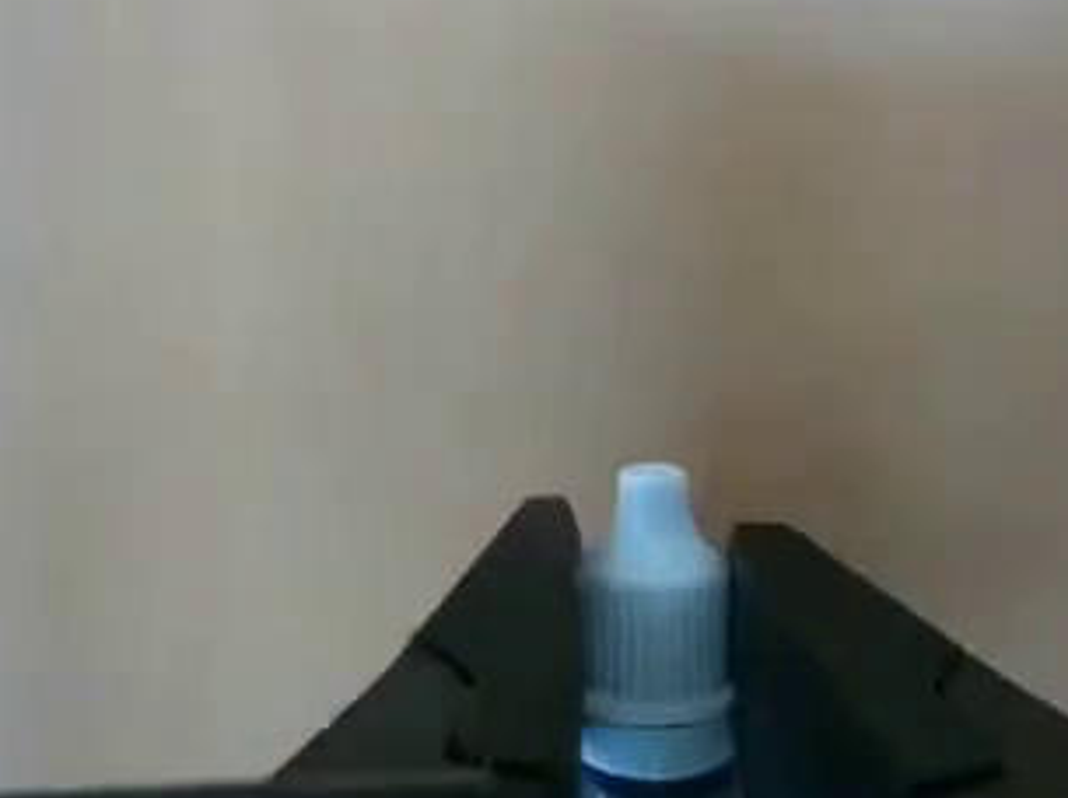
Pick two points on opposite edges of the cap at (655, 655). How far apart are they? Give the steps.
Actual span ≈ 2.4 cm
Endpoints: (650, 463), (659, 778)
Apparent span = √((659 - 650)² + (778 - 463)²) = 315 px
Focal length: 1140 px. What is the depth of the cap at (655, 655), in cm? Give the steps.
Distance from the camera = focal length · actual span / apparent span = 1140 · 2.4 / 315 = 8.7 cm
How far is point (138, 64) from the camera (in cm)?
11.9
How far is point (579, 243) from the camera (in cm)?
11.6
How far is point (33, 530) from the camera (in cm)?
12.7
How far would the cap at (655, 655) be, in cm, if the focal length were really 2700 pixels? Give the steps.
Distance from the camera = focal length · actual span / apparent span = 2700 · 2.4 / 315 = 20.6 cm
